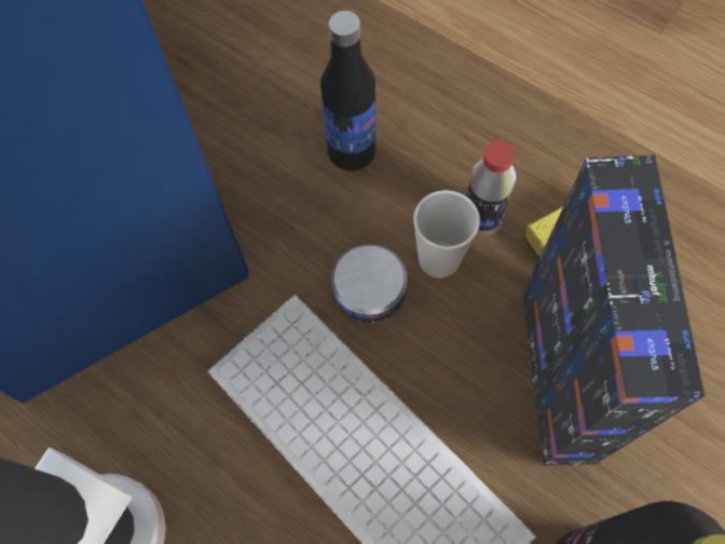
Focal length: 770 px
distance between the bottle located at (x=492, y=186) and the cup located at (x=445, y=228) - 9.1 cm.
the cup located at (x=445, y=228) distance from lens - 88.2 cm.
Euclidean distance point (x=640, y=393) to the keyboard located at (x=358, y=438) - 34.1 cm.
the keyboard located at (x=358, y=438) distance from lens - 80.6 cm.
